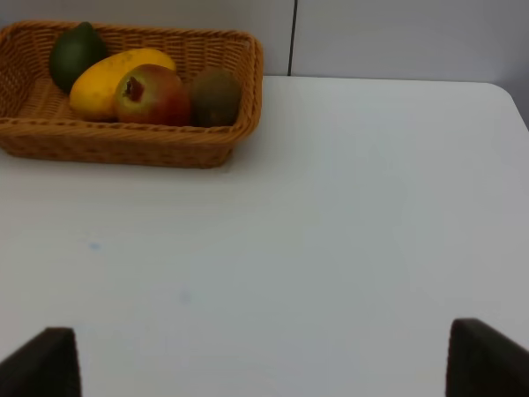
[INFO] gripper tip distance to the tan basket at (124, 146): 43.2 centimetres.
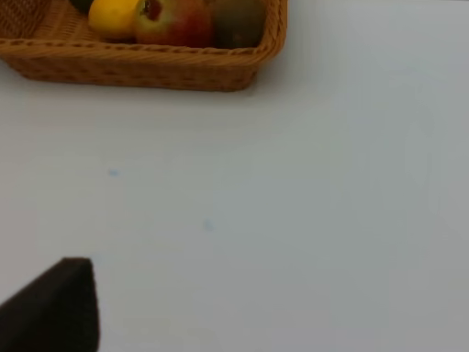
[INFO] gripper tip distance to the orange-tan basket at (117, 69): 44.5 centimetres.
